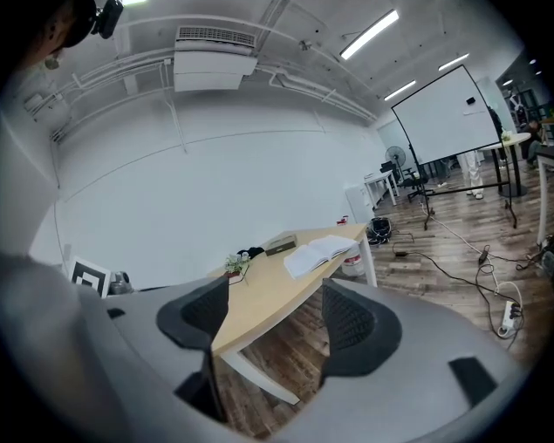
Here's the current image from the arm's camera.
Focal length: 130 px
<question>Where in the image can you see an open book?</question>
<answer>x=321, y=252</answer>
